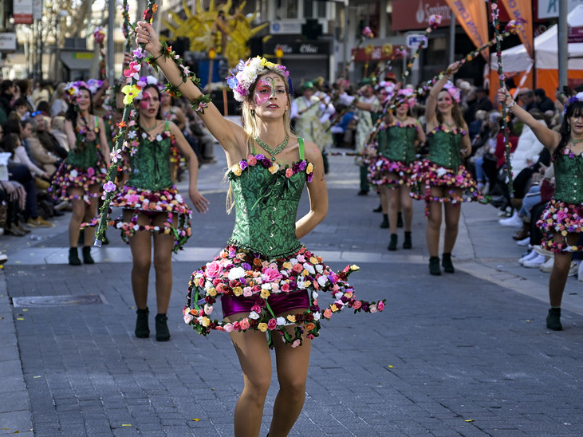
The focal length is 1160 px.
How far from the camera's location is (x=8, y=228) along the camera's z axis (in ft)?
51.8

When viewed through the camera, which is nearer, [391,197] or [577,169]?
[577,169]

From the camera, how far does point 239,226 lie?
553 centimetres

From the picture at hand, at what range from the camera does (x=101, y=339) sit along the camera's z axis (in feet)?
29.7

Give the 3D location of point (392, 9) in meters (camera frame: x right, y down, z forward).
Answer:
(4.37, -9.01, 50.01)

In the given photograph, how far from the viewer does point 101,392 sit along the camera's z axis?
7.34 metres

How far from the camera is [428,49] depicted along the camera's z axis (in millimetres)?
49413

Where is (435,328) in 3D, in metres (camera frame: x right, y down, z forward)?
(1.21, 0.92, 9.79)

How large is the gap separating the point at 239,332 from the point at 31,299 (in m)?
5.99

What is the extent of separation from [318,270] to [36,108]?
1864cm

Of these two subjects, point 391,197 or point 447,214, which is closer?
point 447,214

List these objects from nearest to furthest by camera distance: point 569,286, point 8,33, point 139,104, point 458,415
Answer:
point 458,415 → point 139,104 → point 569,286 → point 8,33

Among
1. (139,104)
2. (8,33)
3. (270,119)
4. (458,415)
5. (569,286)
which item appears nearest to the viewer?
(270,119)

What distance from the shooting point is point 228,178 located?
563 cm

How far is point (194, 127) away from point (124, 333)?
74.3 feet

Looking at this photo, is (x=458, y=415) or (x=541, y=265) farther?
(x=541, y=265)

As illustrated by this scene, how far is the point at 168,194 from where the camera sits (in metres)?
9.20

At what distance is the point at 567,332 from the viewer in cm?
970

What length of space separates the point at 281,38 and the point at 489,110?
149ft

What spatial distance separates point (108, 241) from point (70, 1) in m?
68.2

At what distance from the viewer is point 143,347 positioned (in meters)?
8.82

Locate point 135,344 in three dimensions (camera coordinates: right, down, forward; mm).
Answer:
(-1199, 975, 8890)

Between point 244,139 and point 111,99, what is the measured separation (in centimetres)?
461
